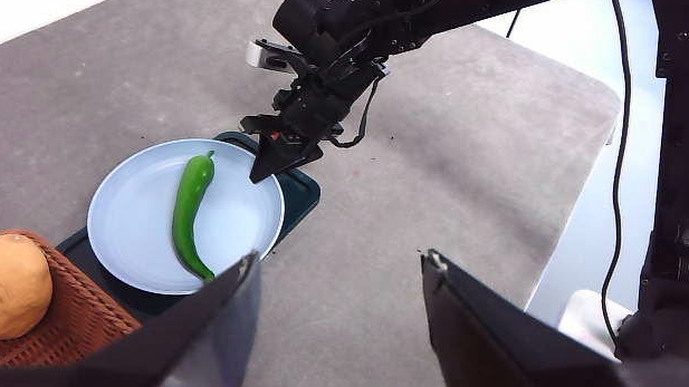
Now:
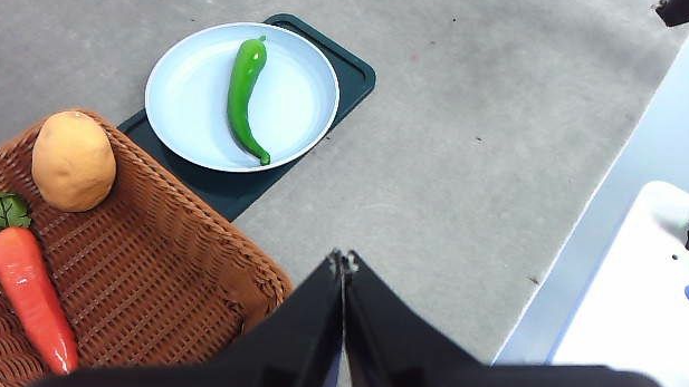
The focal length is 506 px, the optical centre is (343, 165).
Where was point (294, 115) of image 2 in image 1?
[240, 230]
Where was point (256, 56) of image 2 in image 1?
[203, 173]
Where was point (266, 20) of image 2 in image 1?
[215, 137]
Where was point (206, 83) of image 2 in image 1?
[152, 199]
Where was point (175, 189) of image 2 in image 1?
[114, 313]
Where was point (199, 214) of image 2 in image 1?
hidden
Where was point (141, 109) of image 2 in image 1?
[83, 228]
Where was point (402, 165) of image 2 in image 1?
[347, 279]
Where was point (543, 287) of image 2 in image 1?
out of view
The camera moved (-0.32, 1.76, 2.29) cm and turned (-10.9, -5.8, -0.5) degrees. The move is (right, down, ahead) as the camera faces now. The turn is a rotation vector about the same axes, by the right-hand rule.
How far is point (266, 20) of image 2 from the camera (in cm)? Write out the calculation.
Match in image 1: (215, 137)
Lens distortion: small
Corrected for the turn = (215, 137) rotated by (10.9, 5.8, 0.5) degrees = (266, 39)
Disparity in y = 39 - 20 = 19 px
Pixels from centre = 39 - 165 = -126 px
Depth = (focal length · move down - pixels from centre · move ahead) / disparity = (506 · 1.76 - (-126) · 2.29) / 19 = (890.56 - (-288.54)) / 19 = 1179.1 / 19 = 62.1 cm
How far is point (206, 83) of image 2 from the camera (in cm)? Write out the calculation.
Match in image 1: (152, 199)
Lens distortion: small
Corrected for the turn = (152, 199) rotated by (10.9, 5.8, 0.5) degrees = (208, 101)
Disparity in y = 101 - 83 = 18 px
Pixels from centre = 101 - 165 = -64 px
Depth = (focal length · move down - pixels from centre · move ahead) / disparity = (506 · 1.76 - (-64) · 2.29) / 18 = (890.56 - (-146.56)) / 18 = 1037.12 / 18 = 57.6 cm
